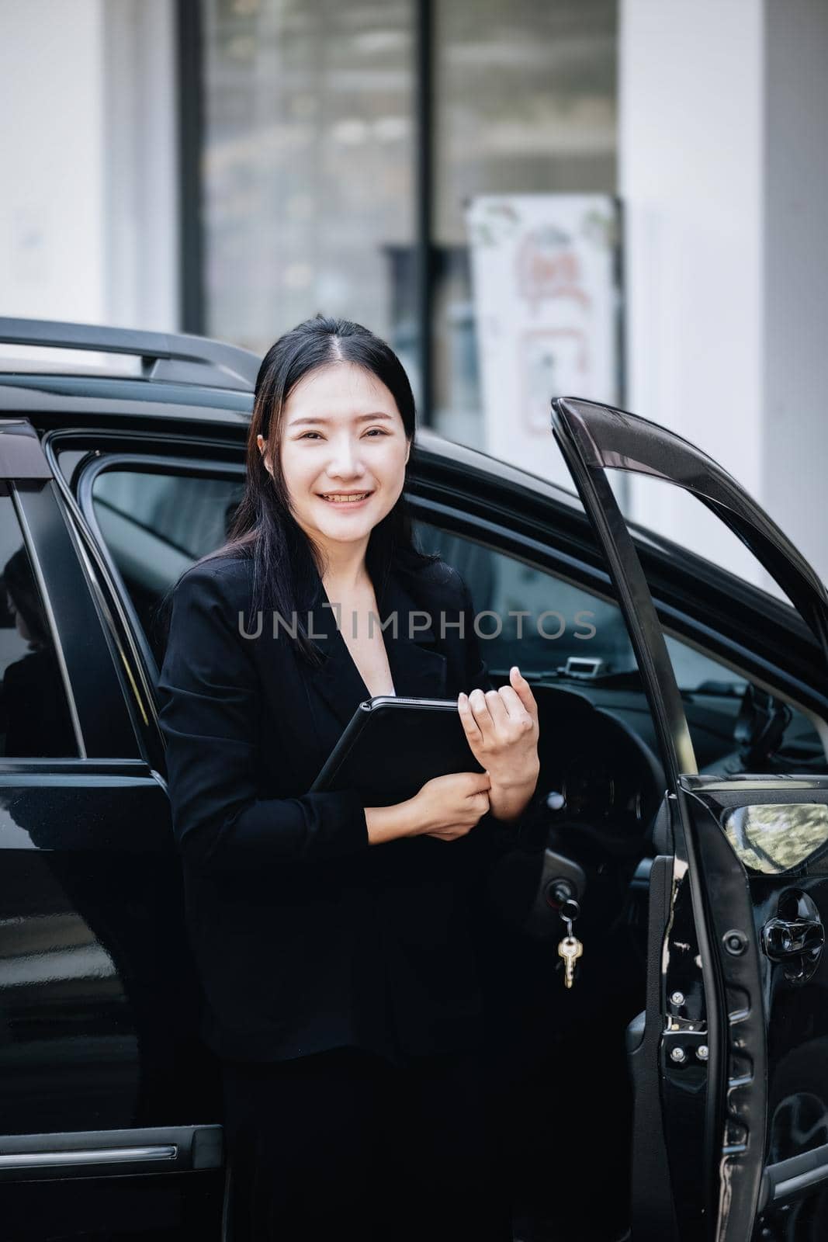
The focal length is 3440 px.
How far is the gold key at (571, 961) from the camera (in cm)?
349.8
